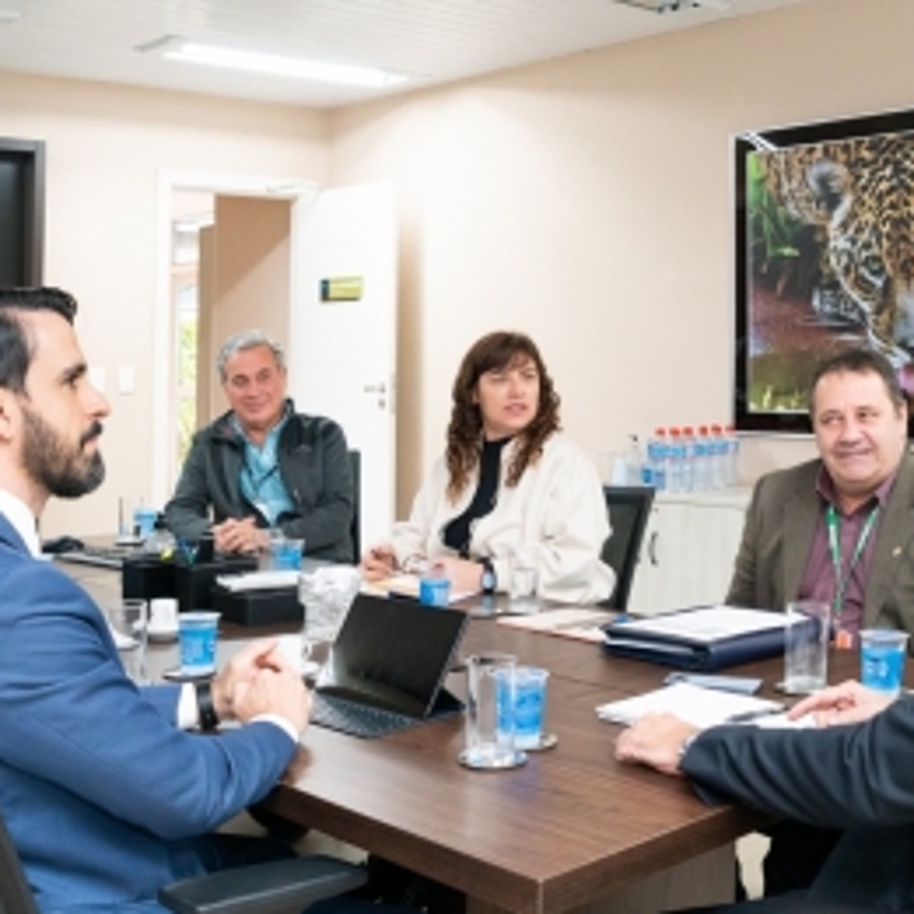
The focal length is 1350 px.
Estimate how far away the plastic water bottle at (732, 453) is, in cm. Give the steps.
Endpoints: (731, 427), (731, 486)
Real size: about 23.9 cm
Size in the image = 486 - 427 = 59 px
Distance from the camera = focal length * real size / size in the image = 1350 * 23.9 / 59 = 546.9 cm
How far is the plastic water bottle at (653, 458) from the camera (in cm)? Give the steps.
Endpoints: (660, 427), (658, 489)
Real size: about 24.4 cm
Size in the image = sqrt((660 - 658)^2 + (489 - 427)^2) = 62 px
Distance from the camera = focal length * real size / size in the image = 1350 * 24.4 / 62 = 531.3 cm
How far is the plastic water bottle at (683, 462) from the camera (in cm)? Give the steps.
Endpoints: (686, 425), (683, 490)
Real size: about 25.4 cm
Size in the image = sqrt((686 - 683)^2 + (490 - 425)^2) = 65 px
Distance from the camera = focal length * real size / size in the image = 1350 * 25.4 / 65 = 527.5 cm
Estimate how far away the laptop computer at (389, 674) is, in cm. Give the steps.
Endpoints: (314, 701), (458, 701)
Real size: about 21.8 cm
Size in the image = 458 - 314 = 144 px
Distance from the camera = focal length * real size / size in the image = 1350 * 21.8 / 144 = 204.4 cm
